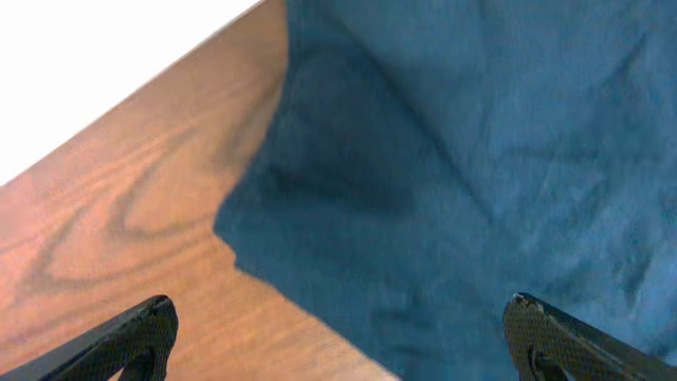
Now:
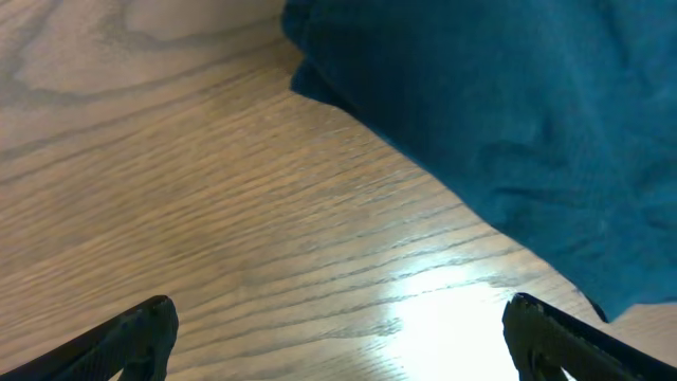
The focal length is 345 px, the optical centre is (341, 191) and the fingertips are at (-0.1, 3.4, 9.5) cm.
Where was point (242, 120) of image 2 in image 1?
[208, 289]
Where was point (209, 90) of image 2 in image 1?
[184, 266]
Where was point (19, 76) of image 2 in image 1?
[48, 270]
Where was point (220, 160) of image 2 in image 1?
[193, 322]
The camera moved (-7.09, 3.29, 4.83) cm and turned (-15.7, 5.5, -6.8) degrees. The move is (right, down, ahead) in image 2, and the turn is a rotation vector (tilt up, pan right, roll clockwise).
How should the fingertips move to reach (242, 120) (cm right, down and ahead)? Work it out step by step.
Same point in image 1: (208, 289)
Lens distortion: small
With the camera's turn undone = (208, 289) rotated by (15.7, -5.5, 6.8) degrees = (168, 176)
Disparity in x = 168 - 242 = -74 px
Pixels from centre = 168 - 341 = -173 px
Depth = (focal length * move right - pixels from centre * move ahead) / disparity = (345 * (-7.09) - (-173) * 4.83) / (-74) = (-2446.05 - (-835.59)) / (-74) = -1610.46 / (-74) = 21.8 cm
Right of the camera = (x - centre x) * depth / focal length = (242 - 341) * 21.8 / 345 = -6.3 cm
Down from the camera = (y - centre y) * depth / focal length = (120 - 191) * 21.8 / 345 = -4.5 cm
Offset = (right, down, depth) - fingertips = (-6.3, -4.5, 21.8) - (-0.1, 3.4, 9.5) = (-6.2, -7.9, 12.3) cm
If I closed now, would that point be between the fingertips? no
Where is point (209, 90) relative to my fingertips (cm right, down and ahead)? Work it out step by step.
Same point in image 1: (184, 266)
Lens distortion: small
With the camera's turn undone = (184, 266) rotated by (15.7, -5.5, 6.8) degrees = (142, 150)
Disparity in x = 142 - 209 = -67 px
Pixels from centre = 142 - 341 = -199 px
Depth = (focal length * move right - pixels from centre * move ahead) / disparity = (345 * (-7.09) - (-199) * 4.83) / (-67) = (-2446.05 - (-961.17)) / (-67) = -1484.88 / (-67) = 22.2 cm
Right of the camera = (x - centre x) * depth / focal length = (209 - 341) * 22.2 / 345 = -8.5 cm
Down from the camera = (y - centre y) * depth / focal length = (90 - 191) * 22.2 / 345 = -6.5 cm
Offset = (right, down, depth) - fingertips = (-8.5, -6.5, 22.2) - (-0.1, 3.4, 9.5) = (-8.4, -9.9, 12.7) cm
If I closed now, would that point be between the fingertips? no
